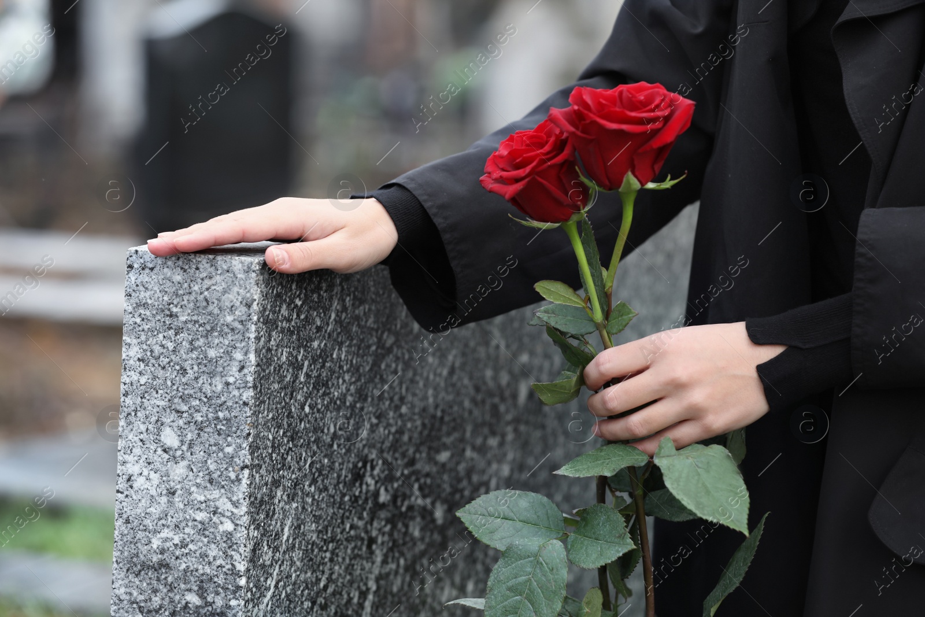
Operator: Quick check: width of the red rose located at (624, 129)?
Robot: 8.2 cm
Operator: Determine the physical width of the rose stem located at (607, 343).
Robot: 0.6 cm
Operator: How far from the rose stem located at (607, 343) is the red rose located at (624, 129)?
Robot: 17.2 cm
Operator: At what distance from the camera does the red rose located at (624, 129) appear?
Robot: 82.2 cm
